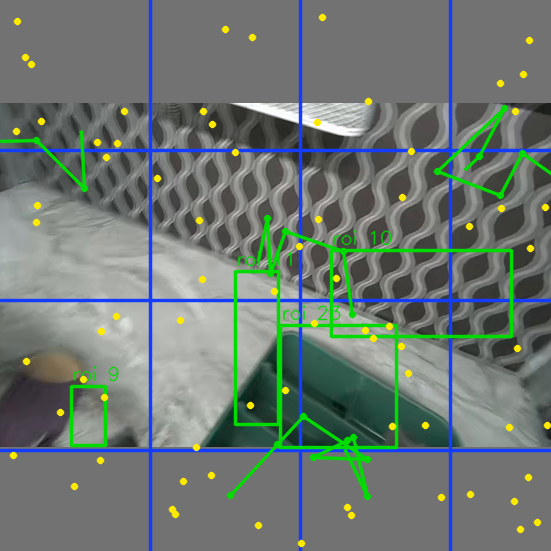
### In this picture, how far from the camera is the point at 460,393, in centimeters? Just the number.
48.9

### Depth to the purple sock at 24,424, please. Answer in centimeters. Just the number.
32.8

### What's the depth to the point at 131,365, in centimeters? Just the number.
41.6

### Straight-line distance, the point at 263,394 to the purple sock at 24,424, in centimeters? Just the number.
28.0

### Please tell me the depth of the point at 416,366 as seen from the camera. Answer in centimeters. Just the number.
51.2

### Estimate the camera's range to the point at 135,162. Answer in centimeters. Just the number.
61.9

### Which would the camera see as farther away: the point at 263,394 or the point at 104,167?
point at 104,167

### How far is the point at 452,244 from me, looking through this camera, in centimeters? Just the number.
51.0

